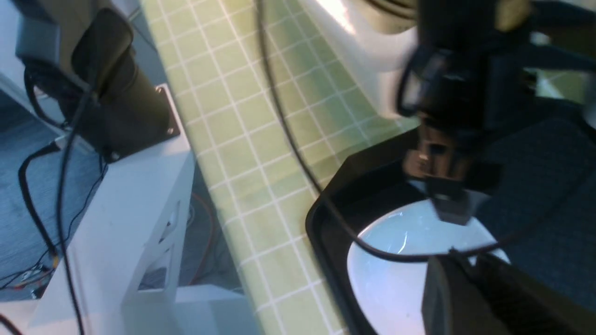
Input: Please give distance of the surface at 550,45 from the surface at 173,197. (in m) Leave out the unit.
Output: 0.43
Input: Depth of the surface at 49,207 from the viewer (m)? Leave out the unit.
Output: 1.39
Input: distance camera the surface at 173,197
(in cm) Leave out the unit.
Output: 53
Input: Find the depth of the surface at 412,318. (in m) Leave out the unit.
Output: 0.37
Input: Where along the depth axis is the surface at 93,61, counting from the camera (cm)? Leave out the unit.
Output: 41
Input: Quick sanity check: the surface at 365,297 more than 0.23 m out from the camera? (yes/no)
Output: Yes.
